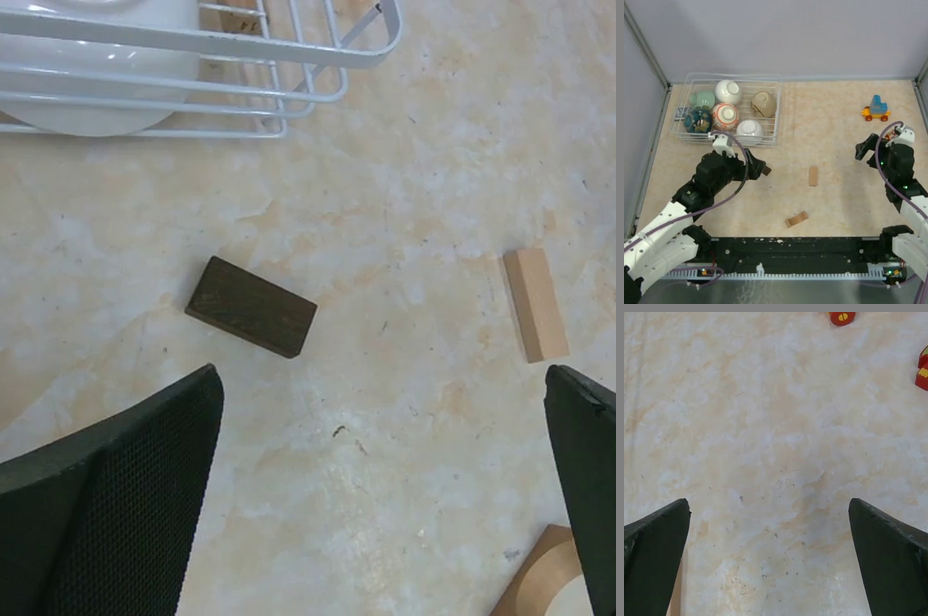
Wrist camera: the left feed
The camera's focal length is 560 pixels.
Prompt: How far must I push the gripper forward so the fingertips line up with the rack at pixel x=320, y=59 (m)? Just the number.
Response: 0.140

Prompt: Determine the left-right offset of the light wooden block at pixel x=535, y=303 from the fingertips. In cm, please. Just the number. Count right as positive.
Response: 10.0

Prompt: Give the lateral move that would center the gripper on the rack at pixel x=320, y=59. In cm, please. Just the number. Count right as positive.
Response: -2.6

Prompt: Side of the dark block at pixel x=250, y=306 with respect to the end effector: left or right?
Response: left

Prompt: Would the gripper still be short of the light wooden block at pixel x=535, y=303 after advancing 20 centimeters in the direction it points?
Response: no

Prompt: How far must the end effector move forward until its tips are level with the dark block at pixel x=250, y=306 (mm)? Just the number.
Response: 99

